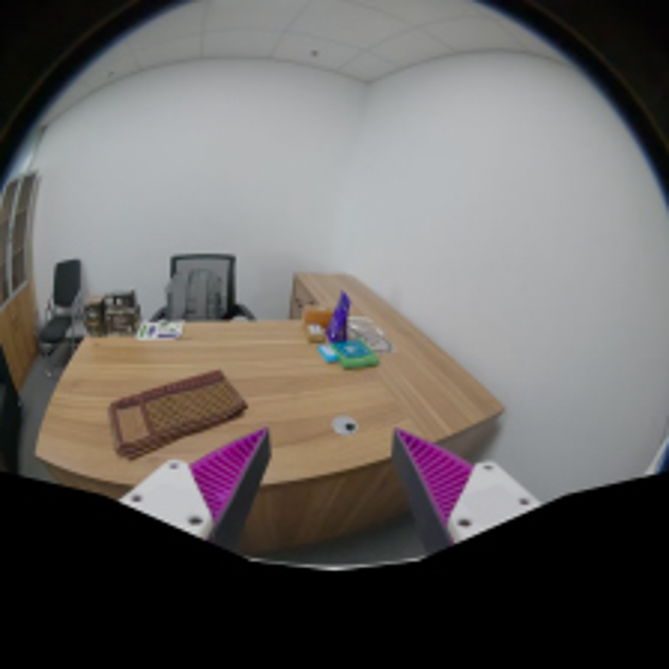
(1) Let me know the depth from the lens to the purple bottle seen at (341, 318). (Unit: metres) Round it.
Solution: 0.97 metres
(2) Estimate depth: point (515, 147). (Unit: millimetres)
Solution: 672 millimetres
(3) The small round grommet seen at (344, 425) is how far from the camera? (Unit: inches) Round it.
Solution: 26 inches
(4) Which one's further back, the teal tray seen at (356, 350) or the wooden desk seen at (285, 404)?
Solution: the teal tray
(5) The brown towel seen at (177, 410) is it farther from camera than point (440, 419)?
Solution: no
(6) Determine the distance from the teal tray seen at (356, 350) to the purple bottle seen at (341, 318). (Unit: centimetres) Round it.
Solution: 13 centimetres
